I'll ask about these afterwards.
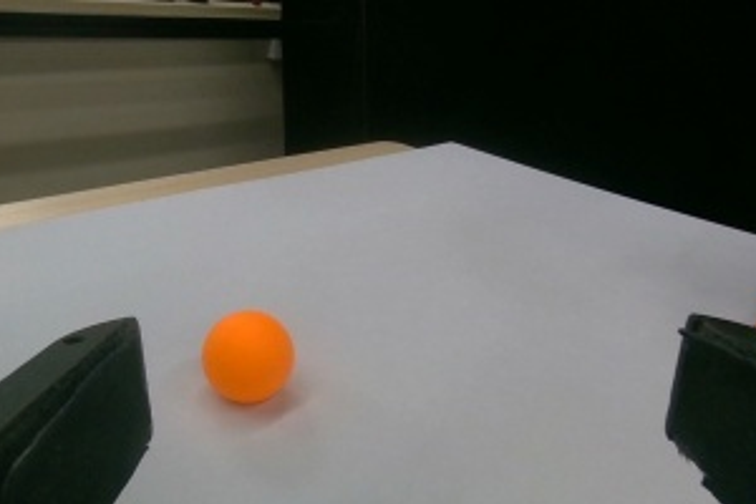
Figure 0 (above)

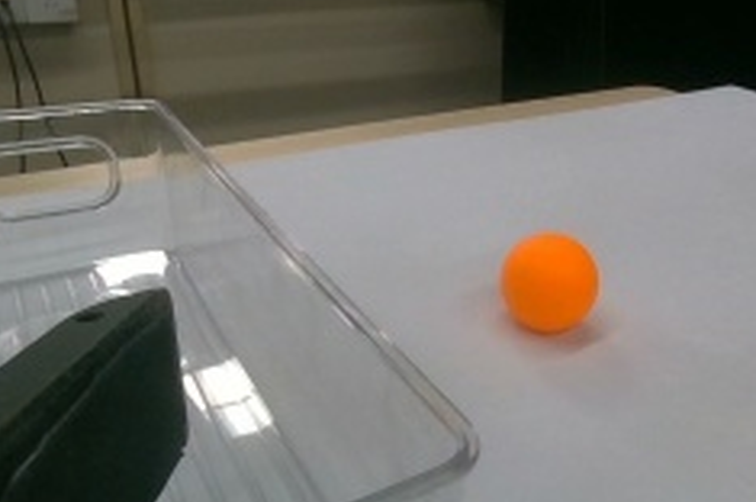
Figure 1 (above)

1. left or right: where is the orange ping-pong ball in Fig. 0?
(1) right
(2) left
2
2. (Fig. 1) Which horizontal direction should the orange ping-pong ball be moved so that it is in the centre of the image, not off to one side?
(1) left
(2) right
1
